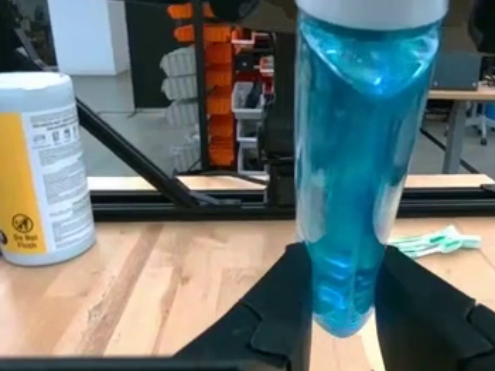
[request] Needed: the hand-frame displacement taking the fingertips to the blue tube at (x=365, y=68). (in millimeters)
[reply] Right 0 mm; up 48 mm; back 23 mm.
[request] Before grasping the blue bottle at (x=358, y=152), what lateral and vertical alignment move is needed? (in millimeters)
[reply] Right 0 mm; up 33 mm.
